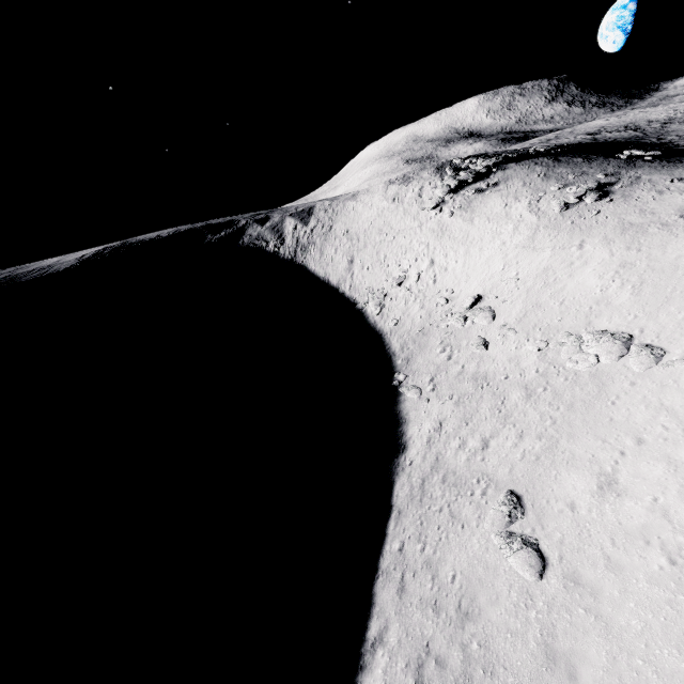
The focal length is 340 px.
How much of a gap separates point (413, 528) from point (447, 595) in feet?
9.71

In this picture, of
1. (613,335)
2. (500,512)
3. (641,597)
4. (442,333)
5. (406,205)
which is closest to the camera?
(641,597)

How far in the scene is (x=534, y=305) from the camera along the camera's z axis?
904 inches

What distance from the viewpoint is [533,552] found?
34.0ft

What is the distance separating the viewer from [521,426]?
1564cm

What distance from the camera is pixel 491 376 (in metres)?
19.9

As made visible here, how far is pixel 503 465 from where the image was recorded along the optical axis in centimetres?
1416

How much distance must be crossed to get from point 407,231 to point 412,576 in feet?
110

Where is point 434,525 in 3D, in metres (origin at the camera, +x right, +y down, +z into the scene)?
(3.51, 6.97, 13.00)

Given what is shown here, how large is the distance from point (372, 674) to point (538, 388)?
13690 mm

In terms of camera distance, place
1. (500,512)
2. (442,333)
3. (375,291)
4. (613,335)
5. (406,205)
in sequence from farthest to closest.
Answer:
1. (406,205)
2. (375,291)
3. (442,333)
4. (613,335)
5. (500,512)

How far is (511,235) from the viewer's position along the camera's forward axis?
97.7 ft

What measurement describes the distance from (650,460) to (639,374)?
15.3 ft

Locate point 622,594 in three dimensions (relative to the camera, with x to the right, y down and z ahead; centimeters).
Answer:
(692, 624, 844)

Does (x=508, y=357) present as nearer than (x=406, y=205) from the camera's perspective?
Yes

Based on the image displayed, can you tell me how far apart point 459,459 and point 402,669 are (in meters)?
8.40

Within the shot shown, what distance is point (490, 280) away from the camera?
90.5 feet

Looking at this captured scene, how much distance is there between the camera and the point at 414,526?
13.3 metres

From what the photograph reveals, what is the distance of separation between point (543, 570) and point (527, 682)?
2.85 meters

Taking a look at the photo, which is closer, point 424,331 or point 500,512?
point 500,512

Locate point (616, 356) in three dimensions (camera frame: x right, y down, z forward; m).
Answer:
(12.66, 0.67, 15.80)

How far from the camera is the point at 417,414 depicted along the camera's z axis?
20.4 metres

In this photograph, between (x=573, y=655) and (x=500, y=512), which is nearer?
(x=573, y=655)
